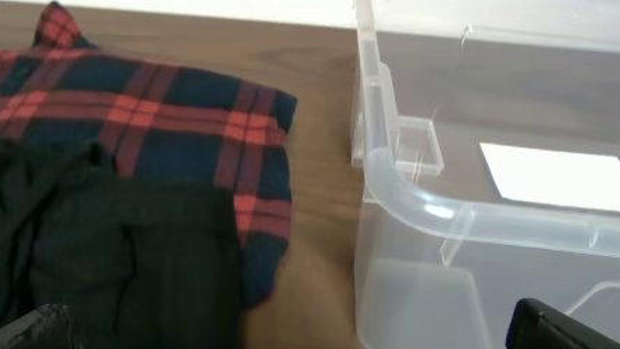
How much farther than the surface at (407,220) is the surface at (453,338) from the camera?
a) 1.4 inches b) 2.8 inches
b) 2.8 inches
Calculate the distance from the surface at (423,255) to the surface at (308,241).
a) 3.0 inches b) 5.8 inches
b) 5.8 inches
Now determine: the surface at (423,255) or the surface at (506,217), which is farther from the camera?
a) the surface at (423,255) b) the surface at (506,217)
a) the surface at (423,255)
Depth ordering question: the surface at (568,49) in front of the surface at (156,41) relative to the camera?
a) Yes b) No
a) Yes
What's the 3D distance the surface at (506,217) to the surface at (568,49)?
a) 3.3 inches b) 1.8 inches c) 6.3 inches d) 11.8 inches
d) 11.8 inches
